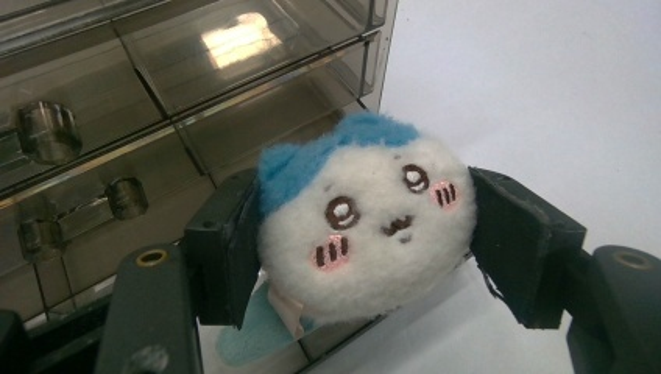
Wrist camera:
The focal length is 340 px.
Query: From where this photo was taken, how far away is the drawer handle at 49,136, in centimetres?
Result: roughly 7.5 cm
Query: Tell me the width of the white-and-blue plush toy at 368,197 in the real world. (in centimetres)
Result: roughly 5.5 cm
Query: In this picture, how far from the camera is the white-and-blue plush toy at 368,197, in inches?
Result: roughly 3.1 in
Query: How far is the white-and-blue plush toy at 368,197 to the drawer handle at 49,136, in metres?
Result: roughly 0.073 m
